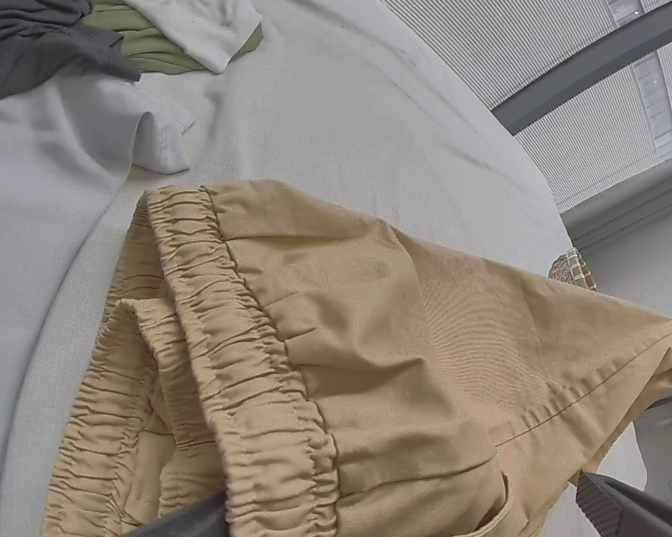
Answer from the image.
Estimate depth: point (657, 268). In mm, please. I'd estimate 1240 millimeters.
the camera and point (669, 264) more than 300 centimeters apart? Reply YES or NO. NO
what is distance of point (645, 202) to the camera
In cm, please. Roughly 124.0 centimeters from the viewpoint.
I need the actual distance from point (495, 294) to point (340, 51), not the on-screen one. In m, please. I get 0.391 meters.
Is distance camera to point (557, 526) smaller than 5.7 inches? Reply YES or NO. NO
